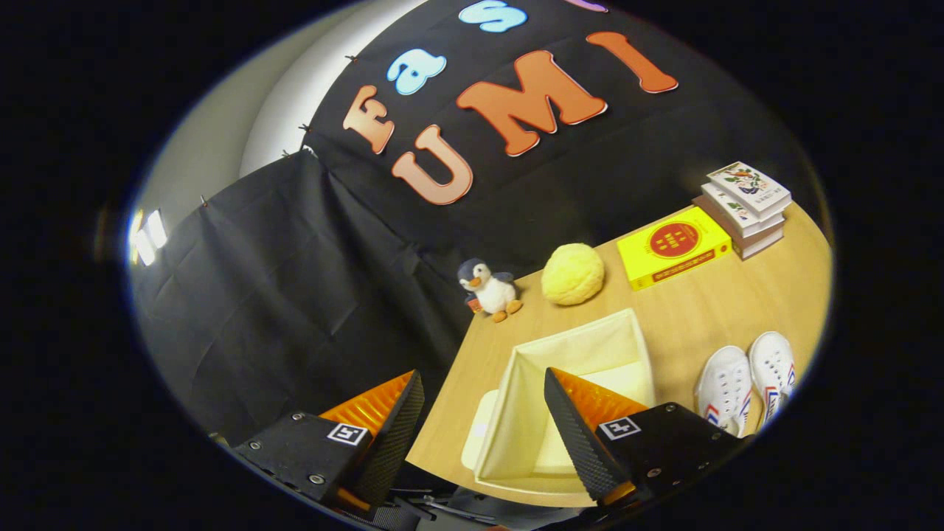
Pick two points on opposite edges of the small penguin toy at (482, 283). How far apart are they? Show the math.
Actual size ≈ 23.1 cm
Endpoints: (459, 268), (519, 308)
Size in the image = √((519 - 459)² + (308 - 268)²) = 72 px
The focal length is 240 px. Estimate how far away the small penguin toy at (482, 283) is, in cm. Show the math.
Depth = focal length · actual size / size in the image = 240 · 23.1 / 72 = 77.0 cm
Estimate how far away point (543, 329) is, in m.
0.60
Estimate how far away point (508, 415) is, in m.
0.28
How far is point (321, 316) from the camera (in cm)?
82.7
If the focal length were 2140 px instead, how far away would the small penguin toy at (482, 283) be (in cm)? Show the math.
Depth = focal length · actual size / size in the image = 2140 · 23.1 / 72 = 686.6 cm
